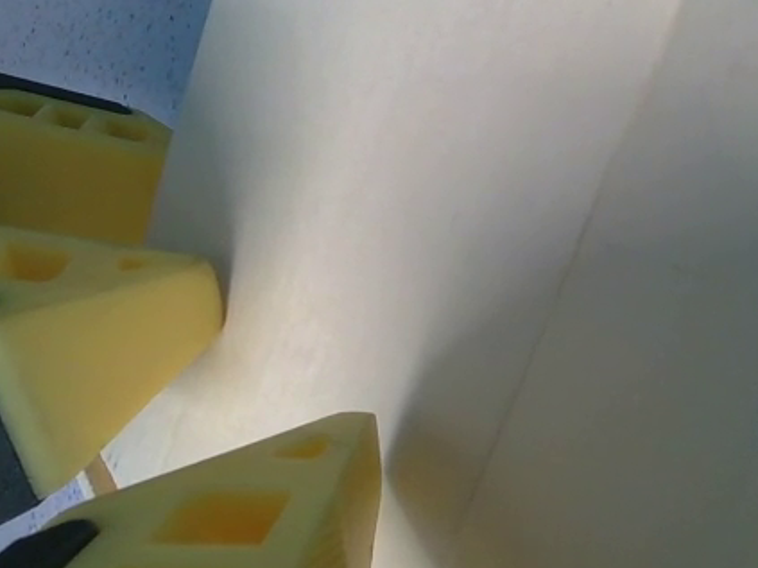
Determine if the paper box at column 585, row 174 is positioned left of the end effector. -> No.
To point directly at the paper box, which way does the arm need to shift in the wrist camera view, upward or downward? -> Up.
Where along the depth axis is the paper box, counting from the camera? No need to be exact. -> 0.08 metres.
